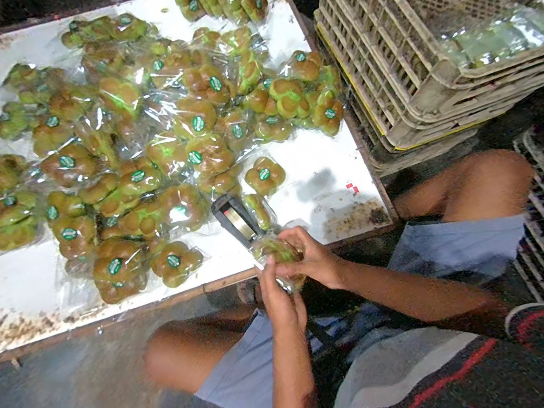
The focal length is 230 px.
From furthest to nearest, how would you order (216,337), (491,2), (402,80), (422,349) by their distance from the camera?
(491,2) > (402,80) > (216,337) > (422,349)

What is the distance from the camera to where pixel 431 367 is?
294 mm

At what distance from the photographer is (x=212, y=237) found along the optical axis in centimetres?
68.5

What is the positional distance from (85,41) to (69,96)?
0.322 metres

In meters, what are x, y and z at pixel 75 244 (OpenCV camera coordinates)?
(-0.515, 0.105, 0.602)

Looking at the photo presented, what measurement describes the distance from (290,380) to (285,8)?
1.164 metres

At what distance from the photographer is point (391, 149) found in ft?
2.284

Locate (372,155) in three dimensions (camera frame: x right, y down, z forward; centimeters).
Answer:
(35.6, -17.2, 81.2)

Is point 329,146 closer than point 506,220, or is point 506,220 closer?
point 506,220

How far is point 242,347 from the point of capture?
460mm

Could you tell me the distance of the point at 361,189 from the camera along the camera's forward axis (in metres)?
0.700

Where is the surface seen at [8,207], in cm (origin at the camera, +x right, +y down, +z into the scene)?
(-75.4, 0.9, 65.8)

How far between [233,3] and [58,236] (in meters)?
0.939

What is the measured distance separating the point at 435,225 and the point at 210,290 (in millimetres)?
568

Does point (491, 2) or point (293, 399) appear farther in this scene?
point (491, 2)

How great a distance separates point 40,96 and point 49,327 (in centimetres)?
68.0

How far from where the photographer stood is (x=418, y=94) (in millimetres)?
533

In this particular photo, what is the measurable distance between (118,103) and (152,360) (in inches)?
24.87

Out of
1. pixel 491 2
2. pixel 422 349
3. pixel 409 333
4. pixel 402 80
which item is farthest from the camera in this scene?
pixel 491 2

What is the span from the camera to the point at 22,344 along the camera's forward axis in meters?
0.616

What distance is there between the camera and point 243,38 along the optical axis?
0.763 metres

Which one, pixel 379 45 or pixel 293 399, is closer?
pixel 293 399

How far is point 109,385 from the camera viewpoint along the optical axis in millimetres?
804
